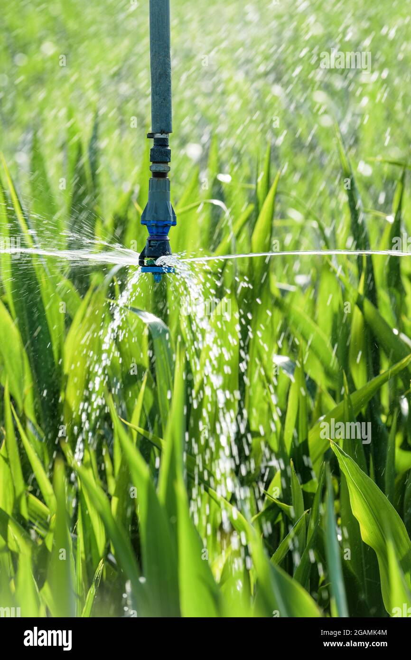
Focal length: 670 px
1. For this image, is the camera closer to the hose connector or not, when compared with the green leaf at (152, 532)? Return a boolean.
False
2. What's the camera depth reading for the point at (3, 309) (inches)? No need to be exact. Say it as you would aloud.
Forty-seven inches
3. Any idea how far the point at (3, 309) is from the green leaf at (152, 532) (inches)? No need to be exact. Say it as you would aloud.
Twenty inches
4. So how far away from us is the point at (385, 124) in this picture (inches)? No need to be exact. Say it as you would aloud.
Fifty-six inches
